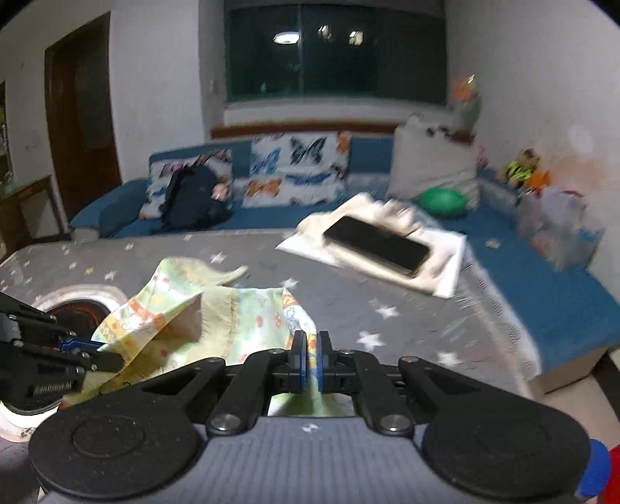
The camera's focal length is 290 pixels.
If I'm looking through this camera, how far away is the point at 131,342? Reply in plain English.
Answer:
Roughly 21 centimetres from the viewpoint.
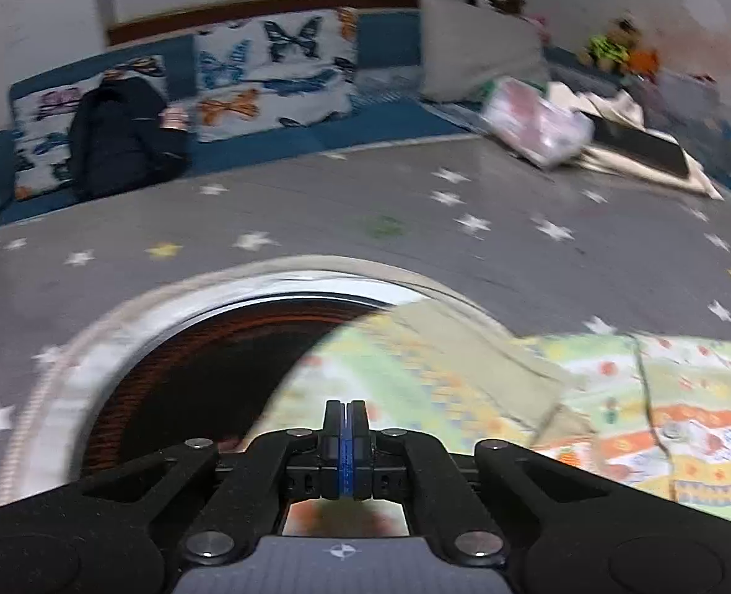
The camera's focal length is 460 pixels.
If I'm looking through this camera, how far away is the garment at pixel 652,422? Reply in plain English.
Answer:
Roughly 19 centimetres from the viewpoint.
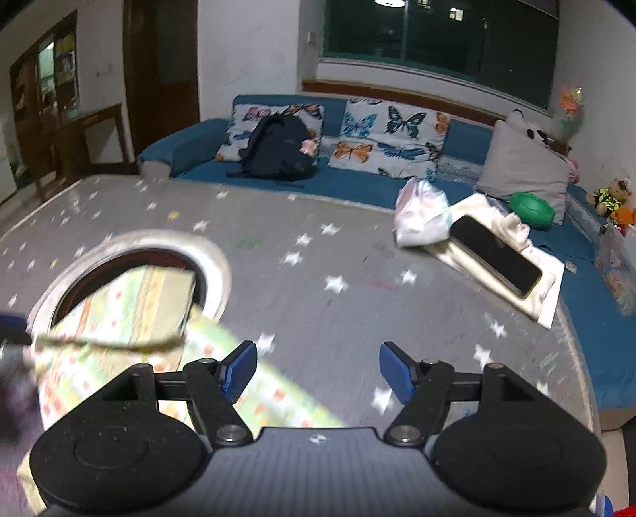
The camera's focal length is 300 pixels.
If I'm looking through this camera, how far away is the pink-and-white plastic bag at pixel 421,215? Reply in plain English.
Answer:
Roughly 39 centimetres from the viewpoint.
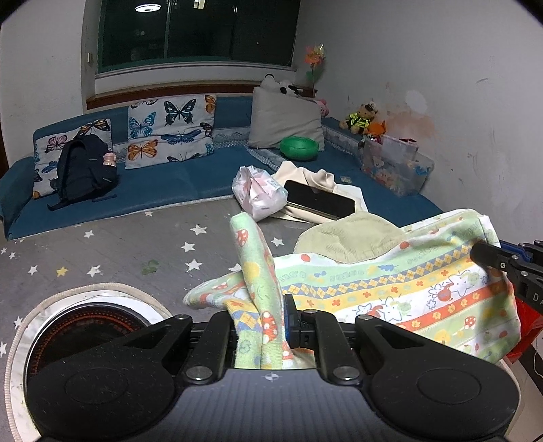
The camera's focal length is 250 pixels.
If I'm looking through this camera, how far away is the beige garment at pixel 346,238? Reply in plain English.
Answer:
Roughly 25 centimetres from the viewpoint.
